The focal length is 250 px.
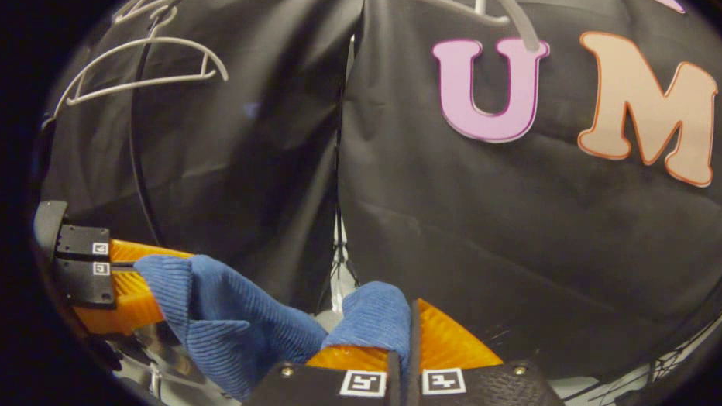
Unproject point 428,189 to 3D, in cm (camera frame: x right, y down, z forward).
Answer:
(17.6, -4.1, 62.9)

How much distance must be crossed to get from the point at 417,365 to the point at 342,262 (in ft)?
3.325

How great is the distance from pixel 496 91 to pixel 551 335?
703 millimetres

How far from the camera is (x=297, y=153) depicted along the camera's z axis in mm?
752

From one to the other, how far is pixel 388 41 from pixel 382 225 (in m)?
0.670

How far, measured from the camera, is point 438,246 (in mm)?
639

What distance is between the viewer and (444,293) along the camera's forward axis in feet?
2.169

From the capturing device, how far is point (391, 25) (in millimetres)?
580

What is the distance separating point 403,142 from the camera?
66.0 centimetres

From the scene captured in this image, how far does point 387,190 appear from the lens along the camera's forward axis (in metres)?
0.736

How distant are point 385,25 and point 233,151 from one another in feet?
2.078

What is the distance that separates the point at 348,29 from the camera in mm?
658

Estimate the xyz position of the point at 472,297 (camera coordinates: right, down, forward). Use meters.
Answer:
(0.298, 0.302, 0.587)

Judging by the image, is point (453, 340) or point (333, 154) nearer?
point (453, 340)

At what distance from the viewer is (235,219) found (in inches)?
27.52

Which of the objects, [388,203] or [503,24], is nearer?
[503,24]

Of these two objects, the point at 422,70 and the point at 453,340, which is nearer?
the point at 453,340
